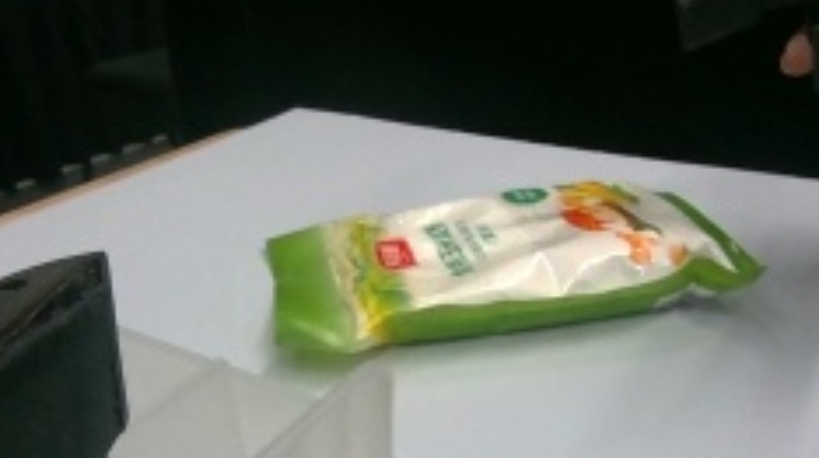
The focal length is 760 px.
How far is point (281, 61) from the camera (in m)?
1.517
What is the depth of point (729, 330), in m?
0.351
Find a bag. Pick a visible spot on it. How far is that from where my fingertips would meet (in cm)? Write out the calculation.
Where the fingertips would meet: pixel (488, 309), depth ≈ 11.4 cm
Bag: pixel (505, 260), depth ≈ 35.3 cm
Forward = object depth - fingertip depth = 35.3 - 11.4 = 23.9 cm
Right of the fingertips ≈ 2.8 cm
Down from the fingertips ≈ -0.7 cm
Distance = √(forward² + right² + down²) = √(23.9² + 2.8² + (-0.7)²) = 24.1 cm
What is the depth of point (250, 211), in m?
0.497
